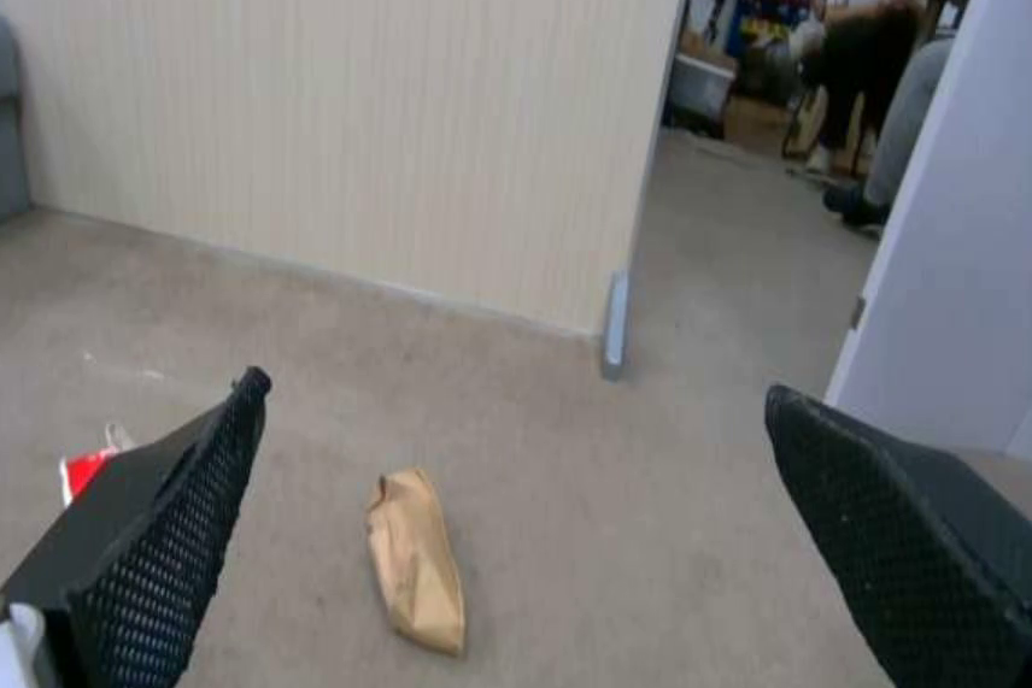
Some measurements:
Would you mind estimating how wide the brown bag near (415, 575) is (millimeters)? 83 millimeters.
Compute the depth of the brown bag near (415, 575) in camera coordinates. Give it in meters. 0.604 meters.
